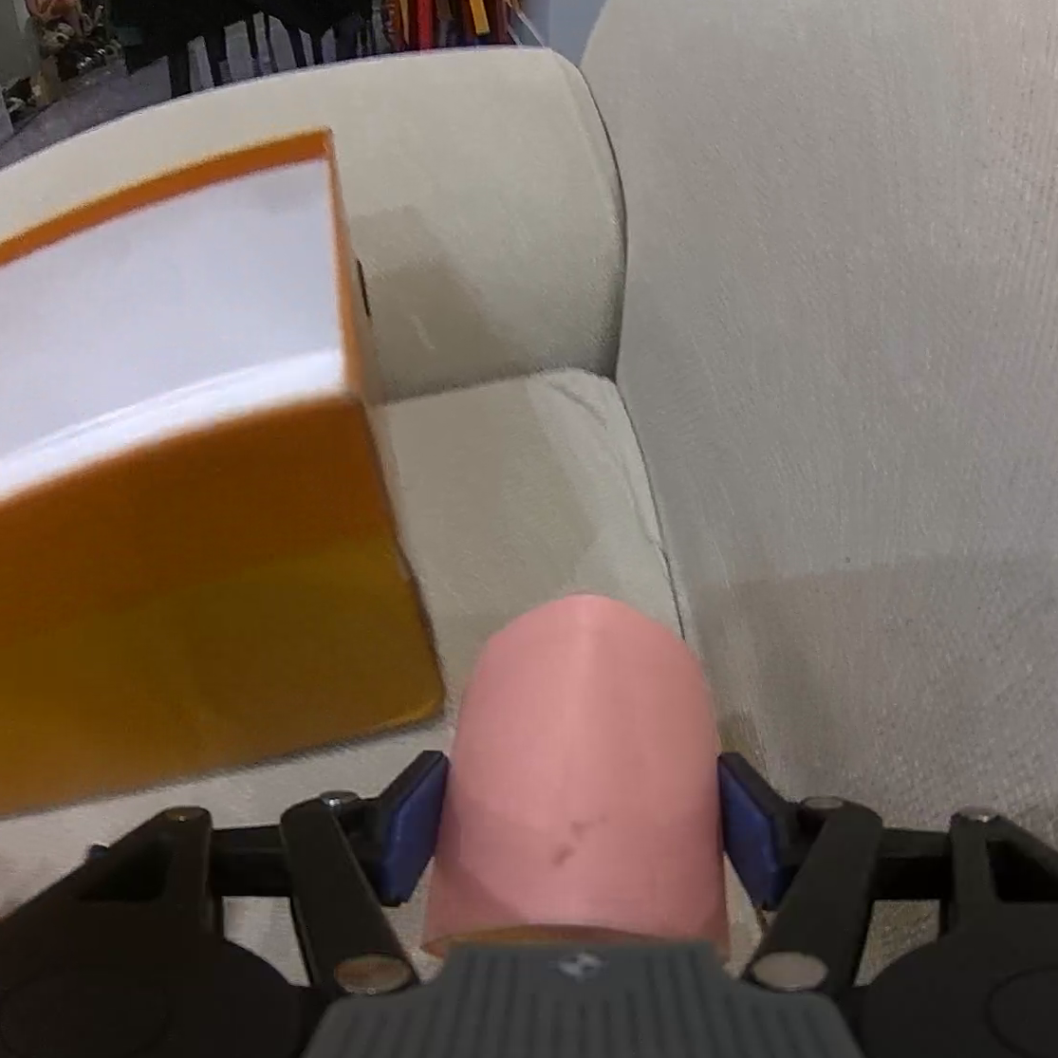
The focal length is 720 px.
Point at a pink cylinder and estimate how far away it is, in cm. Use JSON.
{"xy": [584, 768], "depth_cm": 10.4}
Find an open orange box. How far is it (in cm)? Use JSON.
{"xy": [120, 606], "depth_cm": 11.8}
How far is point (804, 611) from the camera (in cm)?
18.5
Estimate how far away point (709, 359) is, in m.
0.235
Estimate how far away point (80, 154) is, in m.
0.299
